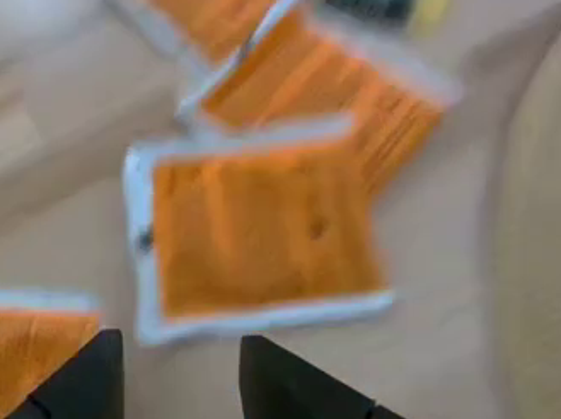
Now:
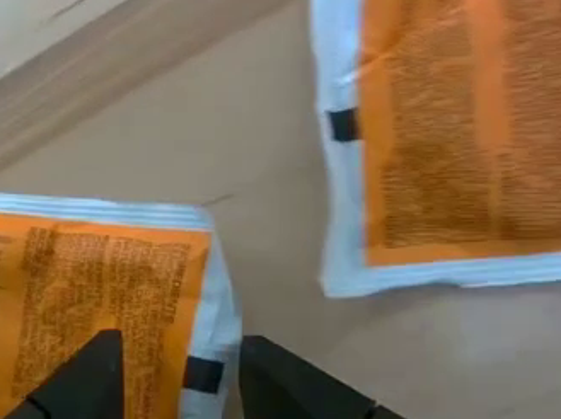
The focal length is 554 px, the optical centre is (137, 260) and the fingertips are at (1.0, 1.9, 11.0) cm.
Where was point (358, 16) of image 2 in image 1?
[150, 183]
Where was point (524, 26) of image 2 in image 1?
[232, 191]
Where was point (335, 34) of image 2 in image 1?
[137, 193]
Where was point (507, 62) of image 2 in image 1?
[226, 208]
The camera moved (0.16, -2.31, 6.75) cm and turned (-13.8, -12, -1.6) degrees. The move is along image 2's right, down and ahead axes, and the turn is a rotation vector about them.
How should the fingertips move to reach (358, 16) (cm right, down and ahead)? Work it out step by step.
In image 1: (150, 183)
Lens distortion: small
Corrected for the turn = (150, 183) rotated by (13.8, 12, 1.6) degrees = (278, 37)
Disparity in x = 278 - 358 = -80 px
Pixels from centre = 278 - 137 = 141 px
Depth = (focal length × move right - pixels from centre × move ahead) / disparity = (554 × 0.16 - 141 × 6.75) / (-80) = (88.64 - 951.75) / (-80) = -863.11 / (-80) = 10.8 cm
Right of the camera = (x - centre x) × depth / focal length = (358 - 137) × 10.8 / 554 = 4.3 cm
Down from the camera = (y - centre y) × depth / focal length = (16 - 260) × 10.8 / 554 = -4.8 cm
From the fingertips = (right, down, depth) - fingertips = (4.3, -4.8, 10.8) - (1.0, 1.9, 11.0) = (3.3, -6.7, -0.2) cm
If I closed now, would that point be between the fingertips? no
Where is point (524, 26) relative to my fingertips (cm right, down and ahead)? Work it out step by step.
In image 1: (232, 191)
Lens distortion: small
Corrected for the turn = (232, 191) rotated by (13.8, 12, 1.6) degrees = (373, 44)
Disparity in x = 373 - 524 = -151 px
Pixels from centre = 373 - 137 = 236 px
Depth = (focal length × move right - pixels from centre × move ahead) / disparity = (554 × 0.16 - 236 × 6.75) / (-151) = (88.64 - 1593) / (-151) = -1504.36 / (-151) = 10.0 cm
Right of the camera = (x - centre x) × depth / focal length = (524 - 137) × 10.0 / 554 = 7.0 cm
Down from the camera = (y - centre y) × depth / focal length = (26 - 260) × 10.0 / 554 = -4.2 cm
From the fingertips = (right, down, depth) - fingertips = (7.0, -4.2, 10.0) - (1.0, 1.9, 11.0) = (6.0, -6.1, -1.0) cm
If I closed now, would that point be between the fingertips? no
